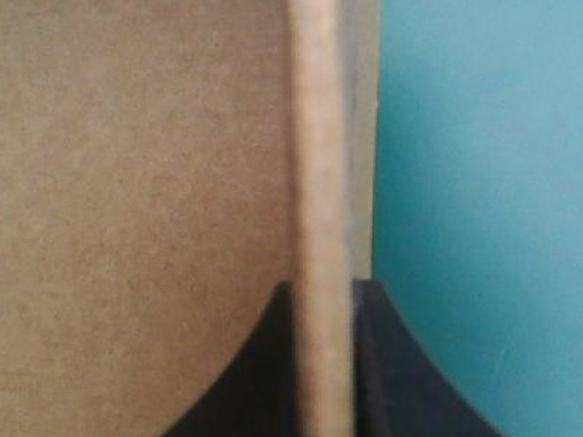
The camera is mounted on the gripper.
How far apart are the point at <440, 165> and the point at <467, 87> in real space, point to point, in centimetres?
Measured in 3D, the distance from the point at <440, 165> to the point at <467, 87> is 3.1 cm.
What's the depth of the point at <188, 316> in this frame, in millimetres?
The point at <188, 316> sits 166 mm from the camera.
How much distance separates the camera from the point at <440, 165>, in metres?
The point at <440, 165> lies at roughly 0.258 m from the camera.
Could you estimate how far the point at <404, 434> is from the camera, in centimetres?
In this image, the depth of the point at <404, 434> is roughly 7.7 cm.
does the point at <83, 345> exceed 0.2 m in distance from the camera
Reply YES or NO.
NO
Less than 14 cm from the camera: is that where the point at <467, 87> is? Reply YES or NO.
NO
